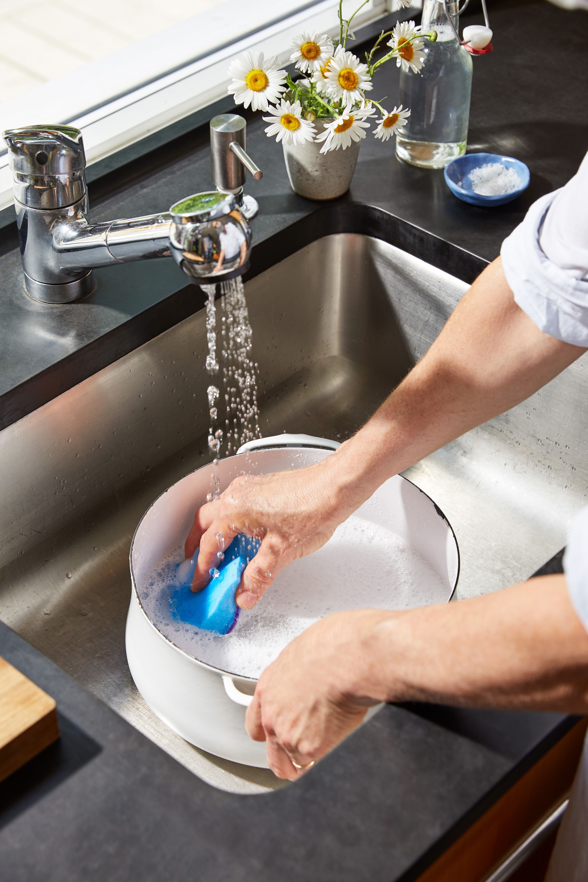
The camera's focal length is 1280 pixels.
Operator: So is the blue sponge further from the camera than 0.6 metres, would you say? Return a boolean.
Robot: True
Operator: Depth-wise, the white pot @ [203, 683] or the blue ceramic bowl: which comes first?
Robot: The white pot.
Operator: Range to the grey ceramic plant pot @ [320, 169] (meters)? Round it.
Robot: 1.2 metres.
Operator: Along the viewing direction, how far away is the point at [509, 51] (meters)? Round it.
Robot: 1.5 metres.
